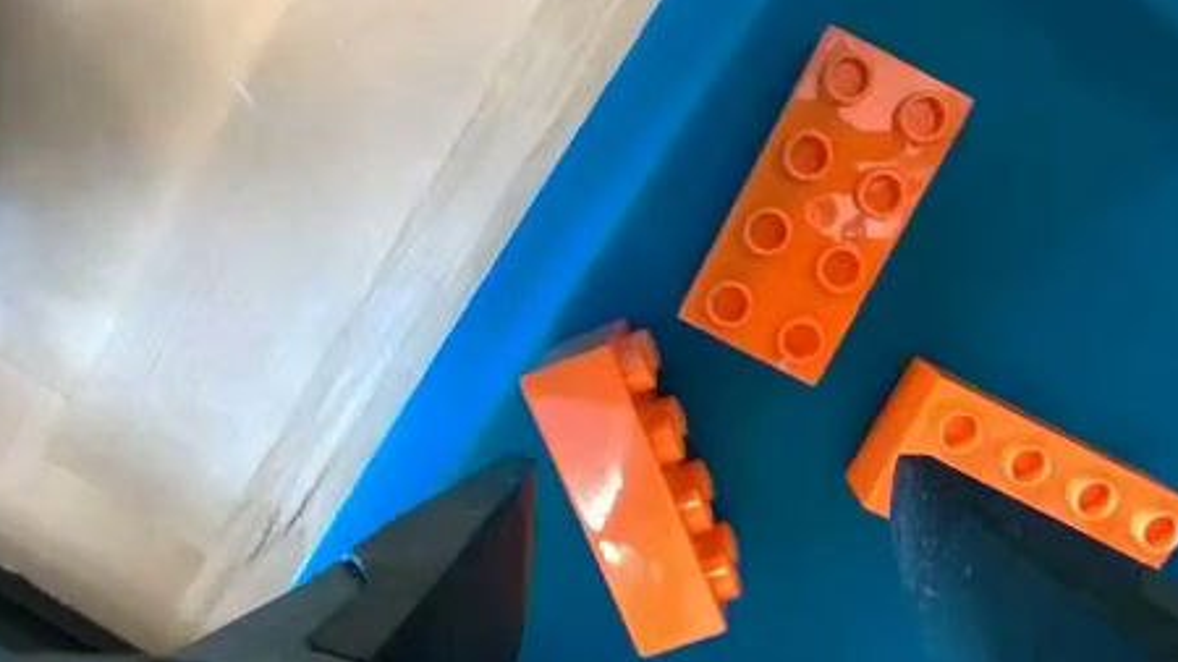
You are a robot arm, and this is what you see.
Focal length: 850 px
From the camera's view, the space between the long orange block at pixel <870, 121> and the smaller orange block at pixel <613, 425> lies on which side of the smaller orange block at pixel <613, 425>, left or right?
[a] left
[b] right
[b]
Of the long orange block at pixel <870, 121> or the smaller orange block at pixel <613, 425>, which one would someone be wrong to call the one on the left in this photo?
[a] the long orange block
[b] the smaller orange block
[a]
